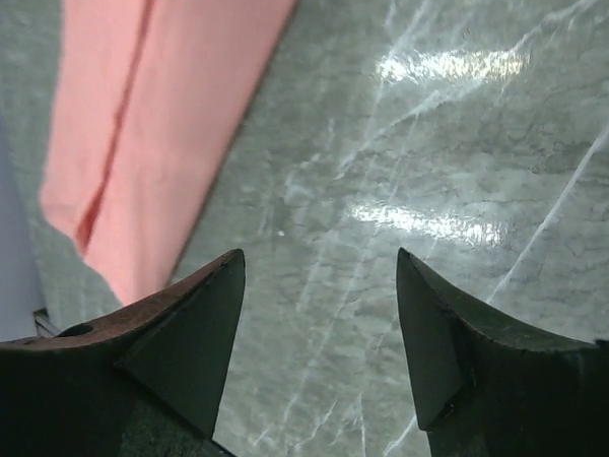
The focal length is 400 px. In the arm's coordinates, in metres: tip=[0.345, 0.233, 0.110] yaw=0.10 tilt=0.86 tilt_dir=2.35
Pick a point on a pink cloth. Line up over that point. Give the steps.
Pink cloth: at (167, 48)
Spot straight below the gripper: (422, 211)
Error right in the image ≈ -0.215 m
Error up in the image ≈ 0.102 m
Image right, in the arm's axes = (cos(yaw), sin(yaw)) = (cos(0.10), sin(0.10)) = (0.995, 0.100)
Image up, in the arm's axes = (-sin(yaw), cos(yaw)) = (-0.100, 0.995)
Move = error right × image right + error up × image up = -0.215 × (0.995, 0.100) + 0.102 × (-0.100, 0.995) = (-0.224, 0.080) m
New position = tip + move = (0.345, 0.233) + (-0.224, 0.080) = (0.121, 0.313) m
Distance to move = √((-0.224)² + 0.080²) = 0.238 m
Already lined up (within 0.02 m)? 0.238 ≥ 0.02, so no
